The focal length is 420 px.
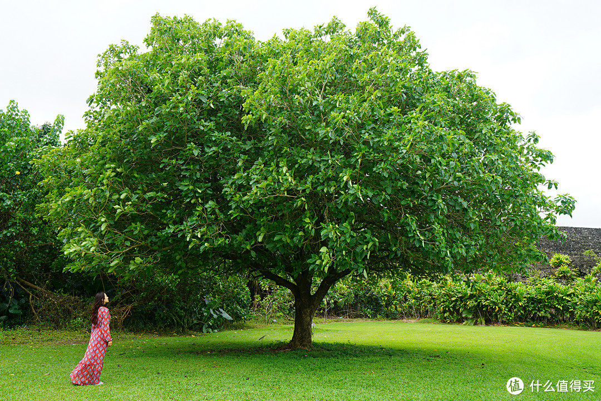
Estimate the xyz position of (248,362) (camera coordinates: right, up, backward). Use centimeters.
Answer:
(-102, -317, -816)

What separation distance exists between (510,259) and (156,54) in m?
8.20

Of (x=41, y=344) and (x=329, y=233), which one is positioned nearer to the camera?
(x=329, y=233)

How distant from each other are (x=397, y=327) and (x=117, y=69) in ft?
44.9

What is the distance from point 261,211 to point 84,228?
10.0ft

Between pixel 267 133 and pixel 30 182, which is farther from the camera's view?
pixel 30 182

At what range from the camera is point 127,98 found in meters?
7.91

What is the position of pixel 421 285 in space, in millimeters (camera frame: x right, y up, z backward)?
(5430, -3832, -18750)

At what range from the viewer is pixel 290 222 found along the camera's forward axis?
7148mm

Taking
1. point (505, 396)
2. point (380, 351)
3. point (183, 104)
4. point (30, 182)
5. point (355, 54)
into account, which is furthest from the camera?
point (30, 182)

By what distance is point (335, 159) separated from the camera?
663 centimetres

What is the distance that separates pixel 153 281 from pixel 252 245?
6344 millimetres

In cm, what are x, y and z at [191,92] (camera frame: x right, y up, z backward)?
(-181, 179, -692)

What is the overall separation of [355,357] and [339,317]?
12252mm

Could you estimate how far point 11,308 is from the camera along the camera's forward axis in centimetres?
1283

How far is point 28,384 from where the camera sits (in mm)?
6242

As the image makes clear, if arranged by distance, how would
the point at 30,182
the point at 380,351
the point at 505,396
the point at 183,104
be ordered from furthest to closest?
the point at 30,182 > the point at 380,351 > the point at 183,104 > the point at 505,396

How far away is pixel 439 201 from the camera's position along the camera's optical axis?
642cm

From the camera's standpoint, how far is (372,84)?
24.3 feet

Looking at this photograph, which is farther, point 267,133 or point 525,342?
point 525,342

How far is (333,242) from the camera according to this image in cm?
633

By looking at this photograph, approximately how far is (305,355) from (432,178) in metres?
4.83

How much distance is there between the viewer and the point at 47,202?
10.6 m
